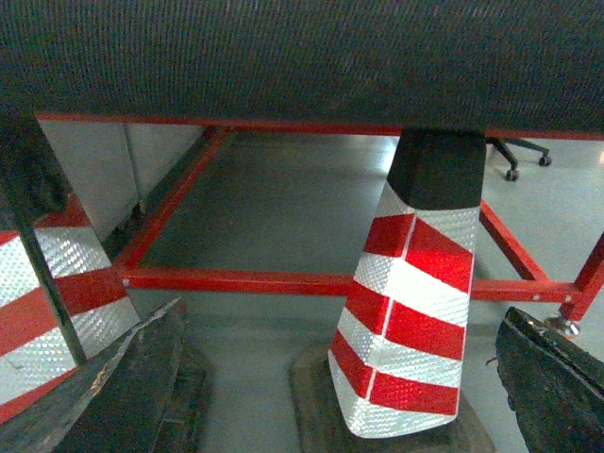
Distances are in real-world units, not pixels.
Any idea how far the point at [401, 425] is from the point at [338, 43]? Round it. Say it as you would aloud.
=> twenty-six inches
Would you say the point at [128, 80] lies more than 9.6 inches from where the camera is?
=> no
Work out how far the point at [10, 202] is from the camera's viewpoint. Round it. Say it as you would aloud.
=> seventeen inches
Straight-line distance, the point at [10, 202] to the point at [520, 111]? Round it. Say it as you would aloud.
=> twenty inches
